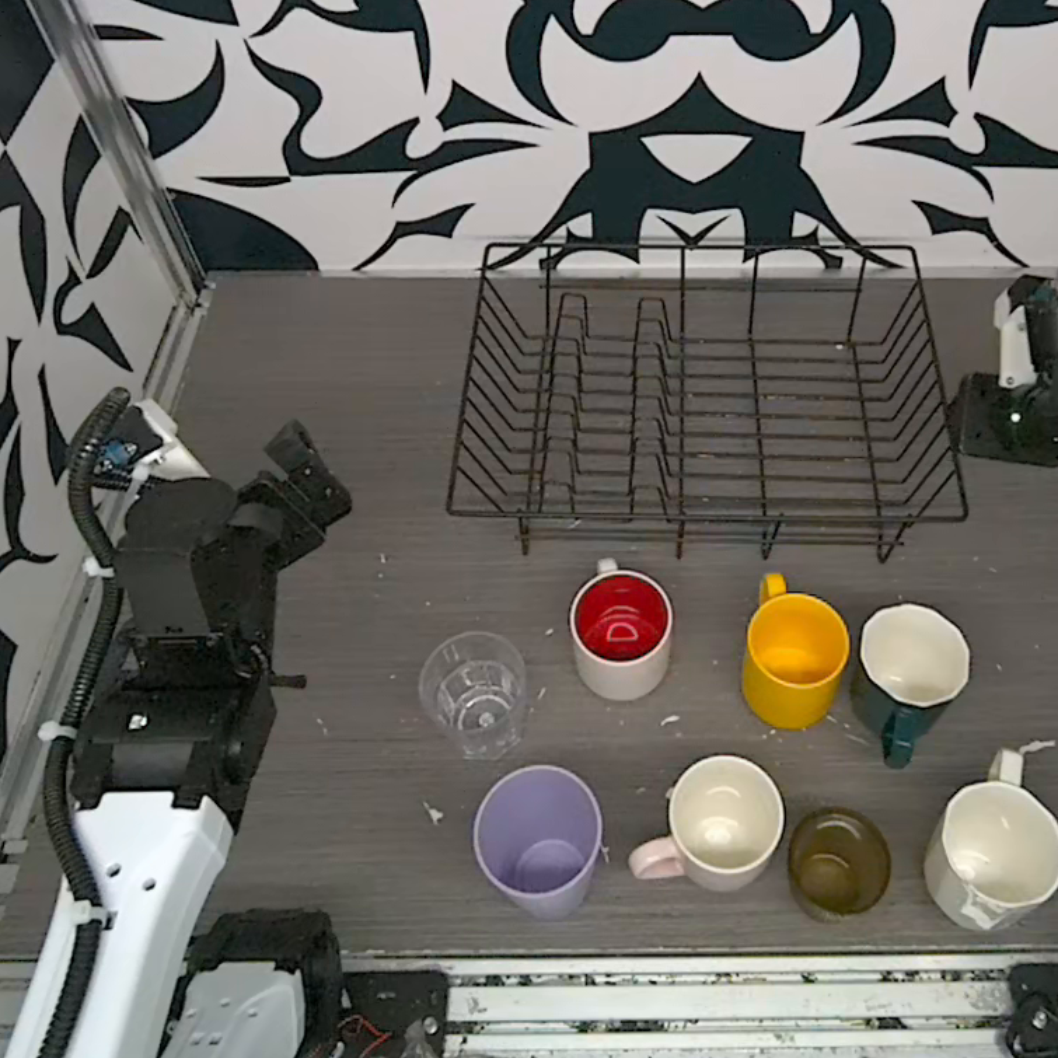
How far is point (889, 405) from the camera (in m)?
1.083
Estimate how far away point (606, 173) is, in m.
1.169
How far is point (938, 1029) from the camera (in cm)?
76.4
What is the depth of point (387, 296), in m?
1.252
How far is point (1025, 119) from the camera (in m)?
1.128
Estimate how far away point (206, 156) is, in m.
1.152
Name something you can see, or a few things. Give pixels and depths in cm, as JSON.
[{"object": "dark green mug white inside", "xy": [910, 655], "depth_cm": 85.9}, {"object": "lavender plastic cup", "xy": [538, 827], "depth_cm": 72.9}, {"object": "clear glass tumbler", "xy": [472, 690], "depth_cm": 91.0}, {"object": "olive green glass", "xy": [838, 862], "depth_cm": 82.3}, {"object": "black wire dish rack", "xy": [680, 387], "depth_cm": 110.3}, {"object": "white mug red inside", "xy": [620, 621], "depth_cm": 93.7}]
